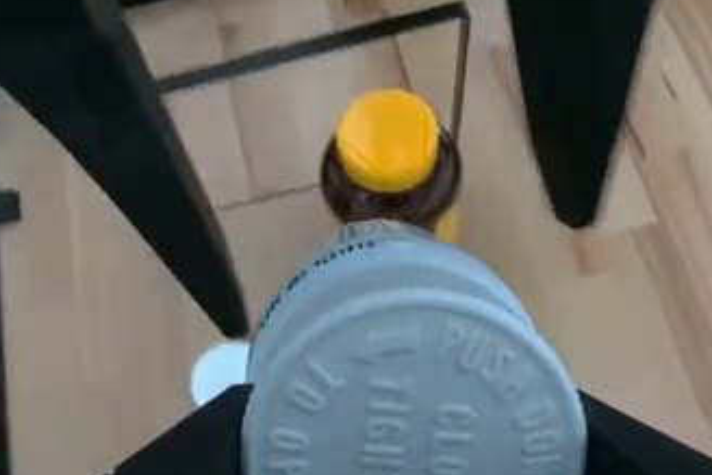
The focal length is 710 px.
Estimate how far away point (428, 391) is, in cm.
9.0
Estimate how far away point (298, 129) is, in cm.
54.6
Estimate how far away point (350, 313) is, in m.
0.089
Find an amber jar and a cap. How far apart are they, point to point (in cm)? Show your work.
Amber jar: pixel (393, 165), depth ≈ 32.3 cm
Cap: pixel (387, 124), depth ≈ 32.8 cm
Gap across the image ≈ 2.0 cm
Depth gap = 32.8 − 32.3 = 0.5 cm
Total distance = √(gap across the image² + depth gap²) = √(2.0² + 0.5²) = 2.1 cm
